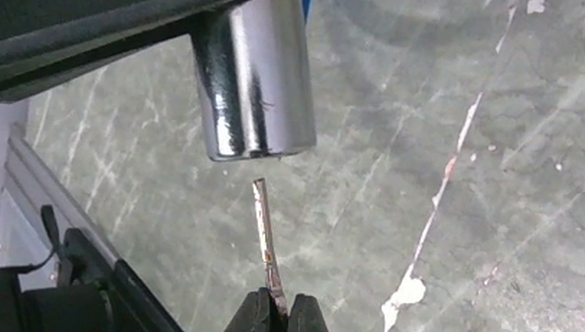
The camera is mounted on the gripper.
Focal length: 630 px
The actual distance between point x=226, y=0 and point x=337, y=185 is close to 7.7 inches.
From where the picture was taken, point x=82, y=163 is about 21.7 inches away.
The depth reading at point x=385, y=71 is 11.4 inches.
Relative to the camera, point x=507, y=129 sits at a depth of 9.5 inches.
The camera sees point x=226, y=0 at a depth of 4.8 inches.
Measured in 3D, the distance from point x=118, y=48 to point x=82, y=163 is 16.9 inches.
